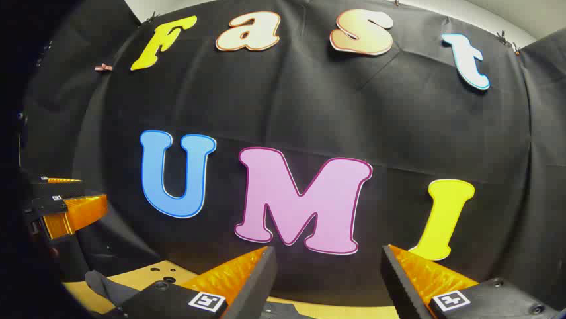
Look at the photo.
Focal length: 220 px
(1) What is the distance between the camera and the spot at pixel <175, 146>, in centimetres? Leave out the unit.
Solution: 60.8
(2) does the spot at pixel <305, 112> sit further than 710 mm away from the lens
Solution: No
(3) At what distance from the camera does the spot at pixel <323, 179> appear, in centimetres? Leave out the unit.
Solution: 52.6
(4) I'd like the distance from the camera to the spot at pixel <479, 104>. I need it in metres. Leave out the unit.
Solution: 0.435
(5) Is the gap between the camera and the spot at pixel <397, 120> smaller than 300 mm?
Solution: No
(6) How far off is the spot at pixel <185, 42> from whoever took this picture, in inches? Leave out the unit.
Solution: 24.6
